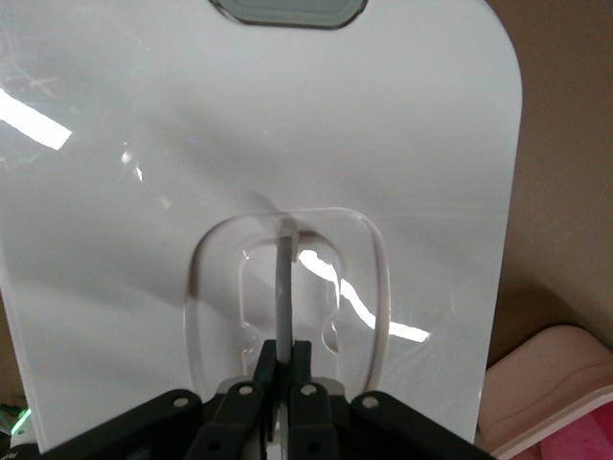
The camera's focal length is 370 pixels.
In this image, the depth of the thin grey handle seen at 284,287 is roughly 14.4 centimetres.
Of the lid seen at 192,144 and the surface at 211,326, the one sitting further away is the surface at 211,326.
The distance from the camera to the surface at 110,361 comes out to 19.5 centimetres.
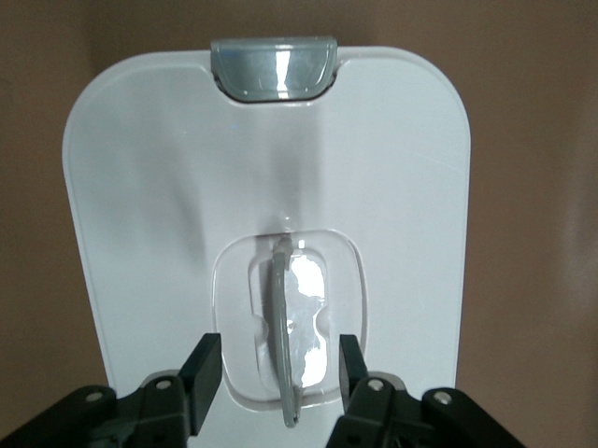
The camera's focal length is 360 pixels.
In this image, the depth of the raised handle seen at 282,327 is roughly 21.1 centimetres.
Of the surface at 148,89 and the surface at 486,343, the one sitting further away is the surface at 486,343.
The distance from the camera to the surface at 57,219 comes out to 33.8 centimetres.
